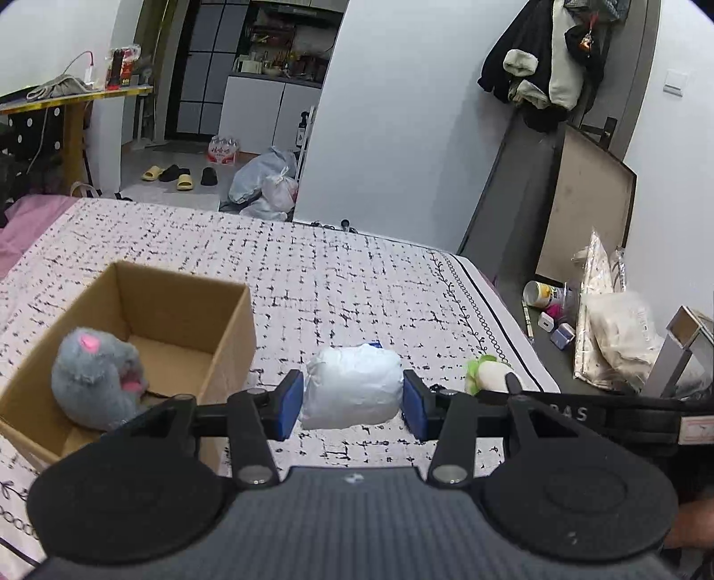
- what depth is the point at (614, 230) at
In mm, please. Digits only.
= 751
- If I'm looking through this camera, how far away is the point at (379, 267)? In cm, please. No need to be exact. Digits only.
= 62
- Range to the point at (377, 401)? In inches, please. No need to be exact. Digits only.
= 5
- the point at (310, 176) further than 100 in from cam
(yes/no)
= no
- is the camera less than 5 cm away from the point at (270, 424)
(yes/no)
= no
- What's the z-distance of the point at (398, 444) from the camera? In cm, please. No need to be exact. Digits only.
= 32
